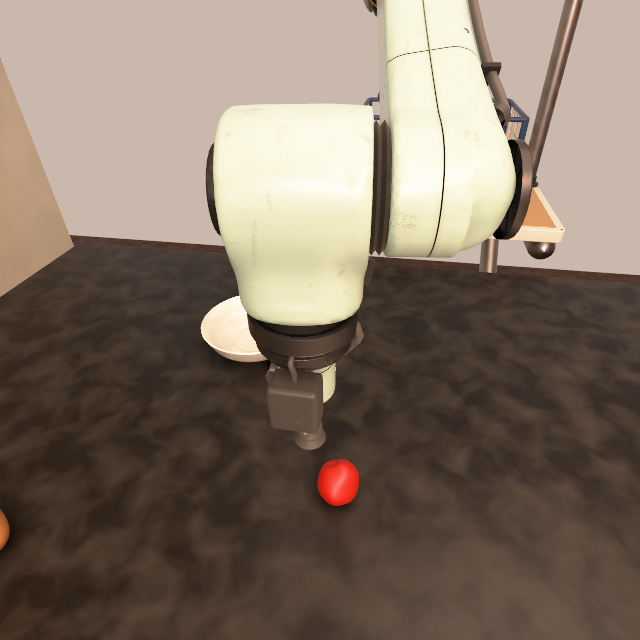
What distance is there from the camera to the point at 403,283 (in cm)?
81.7

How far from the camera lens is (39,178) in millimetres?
2597

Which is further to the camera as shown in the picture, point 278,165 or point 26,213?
point 26,213

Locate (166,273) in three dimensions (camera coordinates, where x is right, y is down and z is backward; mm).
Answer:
(-310, -94, -868)

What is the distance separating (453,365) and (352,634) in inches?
14.65

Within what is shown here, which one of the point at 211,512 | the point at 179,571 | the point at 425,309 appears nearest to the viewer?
the point at 179,571

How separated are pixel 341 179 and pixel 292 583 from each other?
14.53 inches

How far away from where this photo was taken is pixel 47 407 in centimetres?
57.7

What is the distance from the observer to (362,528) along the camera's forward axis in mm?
434

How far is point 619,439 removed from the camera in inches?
20.28

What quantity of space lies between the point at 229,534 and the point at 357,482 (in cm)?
13.9

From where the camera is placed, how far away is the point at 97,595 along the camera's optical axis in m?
0.389

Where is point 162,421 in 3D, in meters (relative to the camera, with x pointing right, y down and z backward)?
(-0.203, 0.131, -0.553)

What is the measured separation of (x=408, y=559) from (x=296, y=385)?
0.849 feet

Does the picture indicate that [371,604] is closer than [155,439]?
Yes

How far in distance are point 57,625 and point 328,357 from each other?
13.92 inches

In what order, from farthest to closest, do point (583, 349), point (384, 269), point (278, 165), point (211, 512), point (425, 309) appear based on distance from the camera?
point (384, 269), point (425, 309), point (583, 349), point (211, 512), point (278, 165)

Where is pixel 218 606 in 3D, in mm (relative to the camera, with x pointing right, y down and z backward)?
(-90, 253, -380)

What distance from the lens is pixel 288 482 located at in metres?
0.478

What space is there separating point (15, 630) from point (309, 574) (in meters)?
0.255

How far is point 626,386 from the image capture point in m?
0.586

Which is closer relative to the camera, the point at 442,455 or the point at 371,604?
the point at 371,604

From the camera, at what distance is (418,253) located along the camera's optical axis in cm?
21.4
